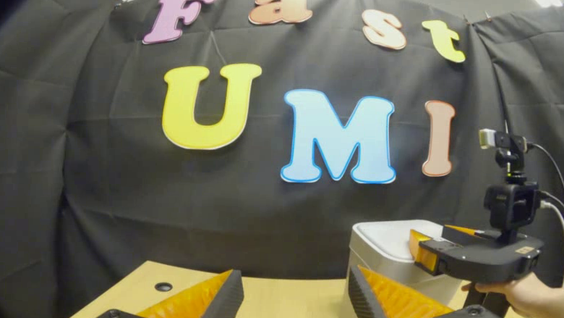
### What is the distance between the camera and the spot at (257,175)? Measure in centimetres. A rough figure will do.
72 cm

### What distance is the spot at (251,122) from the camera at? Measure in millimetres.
720 mm

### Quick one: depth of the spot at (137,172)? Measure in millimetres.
691 mm

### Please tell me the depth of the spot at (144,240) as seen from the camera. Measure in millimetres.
689 mm

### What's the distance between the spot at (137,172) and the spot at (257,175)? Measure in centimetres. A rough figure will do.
43 cm

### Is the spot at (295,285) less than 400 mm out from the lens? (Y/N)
N

